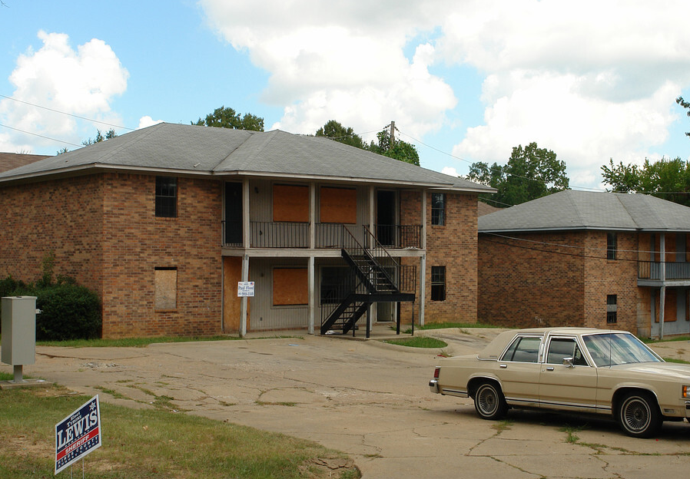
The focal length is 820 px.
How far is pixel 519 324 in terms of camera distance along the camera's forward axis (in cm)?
3952

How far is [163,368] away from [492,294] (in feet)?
80.1

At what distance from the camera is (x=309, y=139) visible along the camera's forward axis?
3412 cm

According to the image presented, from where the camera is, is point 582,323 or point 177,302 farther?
point 582,323

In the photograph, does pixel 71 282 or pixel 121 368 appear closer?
pixel 121 368

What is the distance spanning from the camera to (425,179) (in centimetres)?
3167

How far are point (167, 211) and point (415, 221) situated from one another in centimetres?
1055

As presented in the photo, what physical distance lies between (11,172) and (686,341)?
29.7 m

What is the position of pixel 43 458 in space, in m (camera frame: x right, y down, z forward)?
(-3.35, 2.44, 9.16)

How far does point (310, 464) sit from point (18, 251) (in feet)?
78.1

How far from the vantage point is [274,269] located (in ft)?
100

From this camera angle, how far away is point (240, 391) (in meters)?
16.3

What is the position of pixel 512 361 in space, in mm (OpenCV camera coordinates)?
(2729, 1980, 13101)

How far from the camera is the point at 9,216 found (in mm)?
30907

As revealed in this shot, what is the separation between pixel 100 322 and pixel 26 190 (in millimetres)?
6951

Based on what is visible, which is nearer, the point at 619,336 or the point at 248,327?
the point at 619,336

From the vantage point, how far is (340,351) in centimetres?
2493

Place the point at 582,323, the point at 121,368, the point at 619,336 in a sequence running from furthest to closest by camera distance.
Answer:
the point at 582,323
the point at 121,368
the point at 619,336

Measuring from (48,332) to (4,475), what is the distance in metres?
17.8

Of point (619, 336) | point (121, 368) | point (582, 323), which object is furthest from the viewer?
point (582, 323)

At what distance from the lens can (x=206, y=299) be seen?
2818cm

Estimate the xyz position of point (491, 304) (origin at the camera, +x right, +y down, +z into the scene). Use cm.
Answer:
(736, 326, 4068)

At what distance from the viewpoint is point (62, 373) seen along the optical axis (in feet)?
56.7
